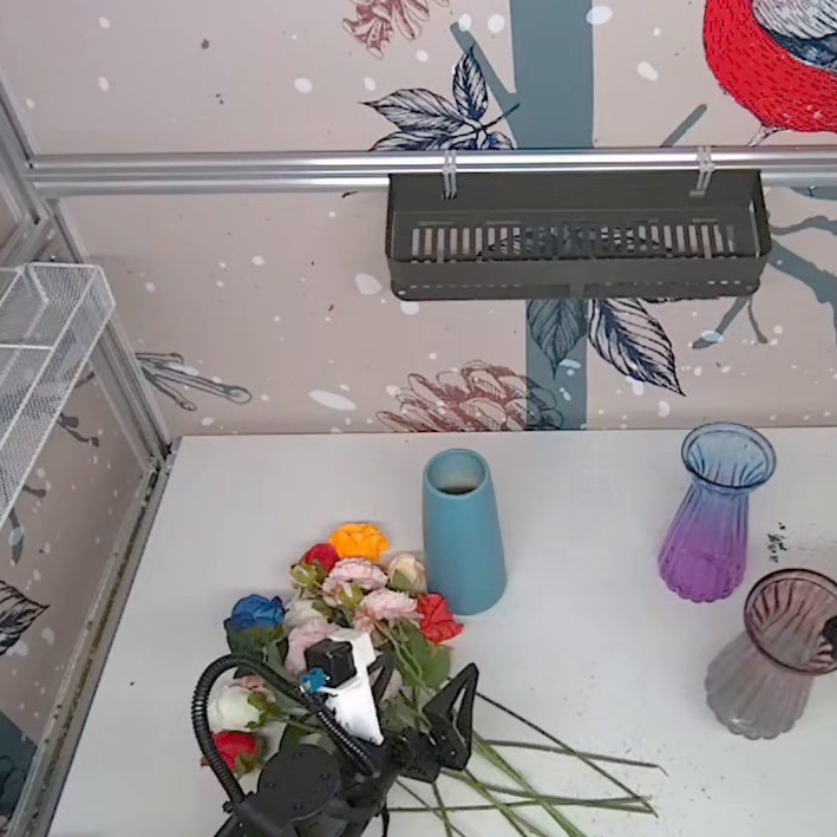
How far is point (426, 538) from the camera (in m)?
0.984
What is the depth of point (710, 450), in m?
0.951
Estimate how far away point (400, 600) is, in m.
0.954
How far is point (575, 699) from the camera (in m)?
0.976
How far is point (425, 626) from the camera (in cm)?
98.7
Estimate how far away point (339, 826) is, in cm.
63.0
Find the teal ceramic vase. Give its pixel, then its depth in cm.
(468, 544), 93.3 cm
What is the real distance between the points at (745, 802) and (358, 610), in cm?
46.4
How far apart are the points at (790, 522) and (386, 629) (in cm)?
55.6
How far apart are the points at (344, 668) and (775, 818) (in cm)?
50.2
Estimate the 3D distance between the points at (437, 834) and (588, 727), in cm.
20.1
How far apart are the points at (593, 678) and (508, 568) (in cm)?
17.9
